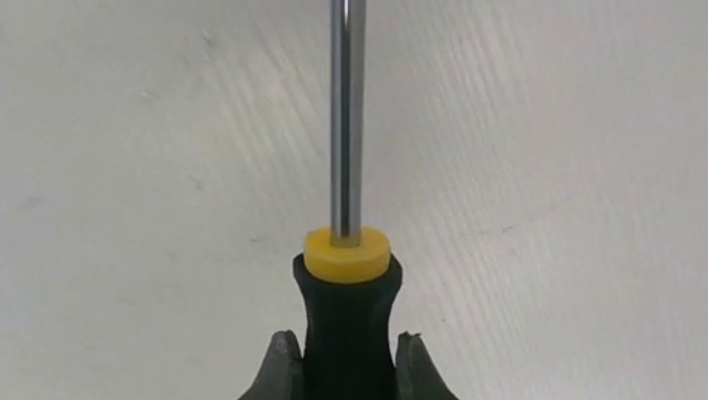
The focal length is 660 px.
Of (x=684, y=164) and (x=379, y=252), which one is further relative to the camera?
(x=684, y=164)

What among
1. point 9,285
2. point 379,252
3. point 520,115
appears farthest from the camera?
point 9,285

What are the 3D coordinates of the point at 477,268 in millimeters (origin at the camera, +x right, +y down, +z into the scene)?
(49, 28, 262)

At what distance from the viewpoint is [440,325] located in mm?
269

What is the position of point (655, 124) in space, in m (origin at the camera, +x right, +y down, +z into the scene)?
(0.110, -0.027, 0.243)

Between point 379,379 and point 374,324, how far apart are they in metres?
0.016

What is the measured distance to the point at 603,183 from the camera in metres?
0.250

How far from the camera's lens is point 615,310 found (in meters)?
0.266

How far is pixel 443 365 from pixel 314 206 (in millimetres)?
88

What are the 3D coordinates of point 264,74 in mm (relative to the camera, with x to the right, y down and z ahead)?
(-32, -44, 241)

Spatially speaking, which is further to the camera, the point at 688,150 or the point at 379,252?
the point at 688,150

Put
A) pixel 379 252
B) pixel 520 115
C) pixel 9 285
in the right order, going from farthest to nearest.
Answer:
pixel 9 285 → pixel 520 115 → pixel 379 252

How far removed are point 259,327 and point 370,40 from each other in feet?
0.401

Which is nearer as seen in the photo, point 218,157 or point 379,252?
point 379,252

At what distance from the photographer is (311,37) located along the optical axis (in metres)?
0.237

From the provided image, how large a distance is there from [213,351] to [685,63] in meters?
0.213

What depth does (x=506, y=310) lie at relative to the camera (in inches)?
10.51

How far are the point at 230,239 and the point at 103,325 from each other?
0.225ft

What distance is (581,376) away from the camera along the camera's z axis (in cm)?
27.5

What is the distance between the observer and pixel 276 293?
268 mm

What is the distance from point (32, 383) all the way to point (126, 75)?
14.4 centimetres

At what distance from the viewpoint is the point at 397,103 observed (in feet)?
0.796

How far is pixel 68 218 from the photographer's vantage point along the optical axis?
26.0cm
